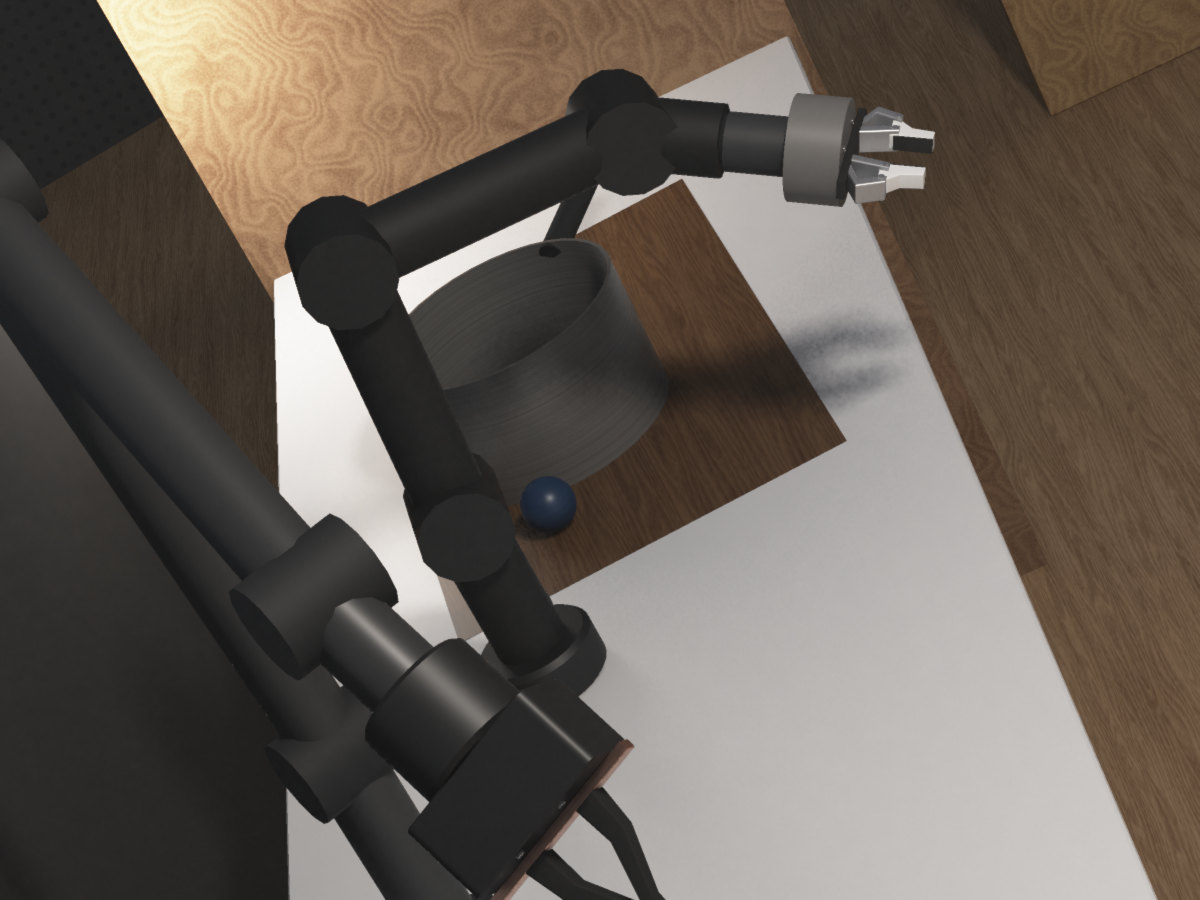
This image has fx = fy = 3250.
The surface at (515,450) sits 2.48 m from the camera.
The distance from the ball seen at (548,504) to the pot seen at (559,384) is 0.10 m.
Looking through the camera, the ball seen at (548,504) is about 2.43 m away.
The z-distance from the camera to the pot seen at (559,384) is 2.46 m.
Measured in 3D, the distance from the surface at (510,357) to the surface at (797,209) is 0.28 m.
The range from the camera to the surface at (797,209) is 2.72 m.
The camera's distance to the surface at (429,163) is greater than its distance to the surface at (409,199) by 0.92 m.
